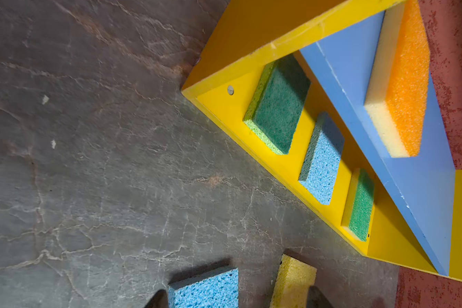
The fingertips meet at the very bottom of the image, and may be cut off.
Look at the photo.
Measured from the fingertips, the green sponge seen at 273,113 is 8.6 inches away.
The shelved blue sponge seen at 317,178 lies ahead of the gripper tips, along the gripper axis, by 9.6 inches.
To reach the yellow sponge seen at 296,276, the hand has to go right.
The left/right displacement of the shelved blue sponge seen at 317,178 relative to the tool tip is 4.9 inches to the right.
The TCP must translate sideways to align with the green-topped sponge seen at 358,211, by 8.9 inches to the right.
The green-topped sponge seen at 358,211 lies ahead of the gripper tips, along the gripper axis, by 11.3 inches.
